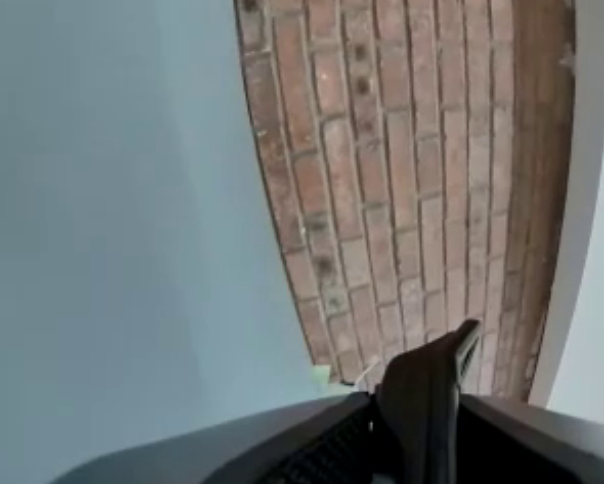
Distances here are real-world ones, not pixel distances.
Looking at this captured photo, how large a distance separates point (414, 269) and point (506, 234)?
0.821 feet

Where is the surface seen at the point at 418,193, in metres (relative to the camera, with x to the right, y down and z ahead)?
(0.234, -0.102, 0.601)

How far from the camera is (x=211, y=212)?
1.163 ft

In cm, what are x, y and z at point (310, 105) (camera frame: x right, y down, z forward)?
(0.5, -24.4, 54.7)

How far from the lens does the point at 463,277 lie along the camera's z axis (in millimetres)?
676

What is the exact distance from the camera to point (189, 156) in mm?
313

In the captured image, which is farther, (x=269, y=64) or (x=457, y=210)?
(x=457, y=210)

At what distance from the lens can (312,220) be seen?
629 millimetres

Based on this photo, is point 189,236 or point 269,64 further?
point 269,64

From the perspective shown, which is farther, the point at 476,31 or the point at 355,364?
the point at 355,364

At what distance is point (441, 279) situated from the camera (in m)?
0.678

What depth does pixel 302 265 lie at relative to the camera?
66.7cm

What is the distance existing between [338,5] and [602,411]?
5.134 ft

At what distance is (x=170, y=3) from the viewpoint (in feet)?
0.884

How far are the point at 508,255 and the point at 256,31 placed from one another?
73.4 cm

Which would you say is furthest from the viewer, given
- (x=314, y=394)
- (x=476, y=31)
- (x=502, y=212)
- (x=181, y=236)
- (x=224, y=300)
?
(x=314, y=394)

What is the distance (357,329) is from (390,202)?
321mm

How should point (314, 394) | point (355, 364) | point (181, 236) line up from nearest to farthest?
1. point (181, 236)
2. point (314, 394)
3. point (355, 364)

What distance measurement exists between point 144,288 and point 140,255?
2.1cm

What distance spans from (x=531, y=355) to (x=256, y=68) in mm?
1101

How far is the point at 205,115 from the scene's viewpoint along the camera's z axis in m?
0.364

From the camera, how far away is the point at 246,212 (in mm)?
488

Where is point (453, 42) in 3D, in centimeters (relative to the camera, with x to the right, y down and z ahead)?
(25.9, -39.2, 48.3)
